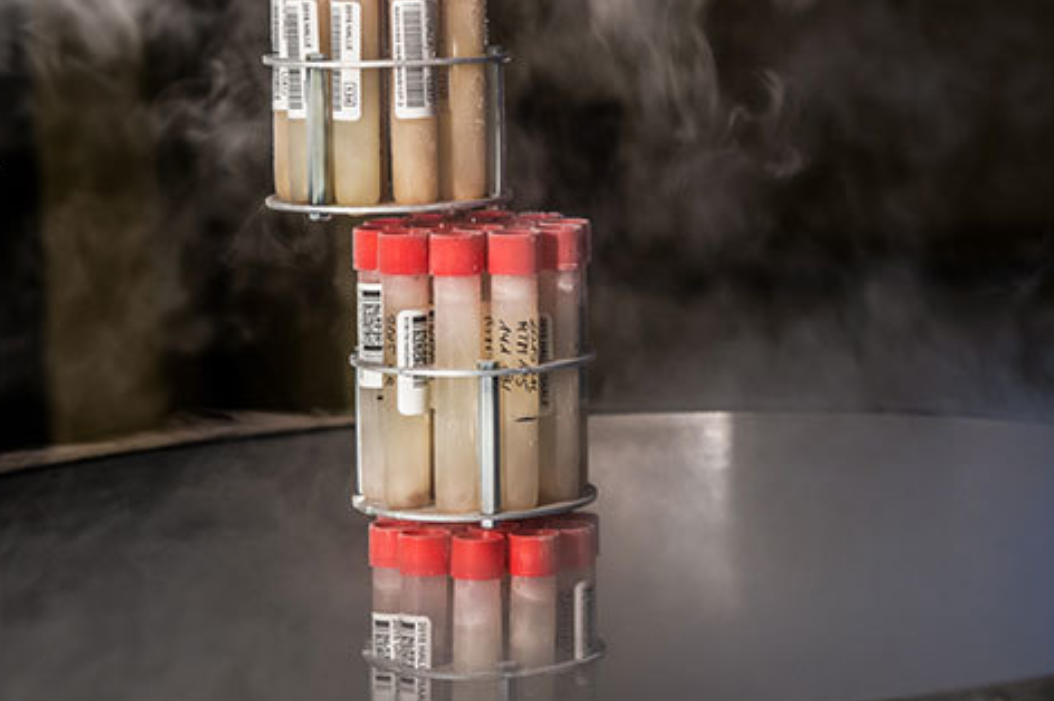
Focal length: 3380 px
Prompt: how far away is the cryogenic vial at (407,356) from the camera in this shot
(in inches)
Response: ~42.0 inches

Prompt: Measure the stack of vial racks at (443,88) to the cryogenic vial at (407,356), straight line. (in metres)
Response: ~0.087 metres

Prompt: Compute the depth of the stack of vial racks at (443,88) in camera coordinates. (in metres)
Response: ~1.084 metres

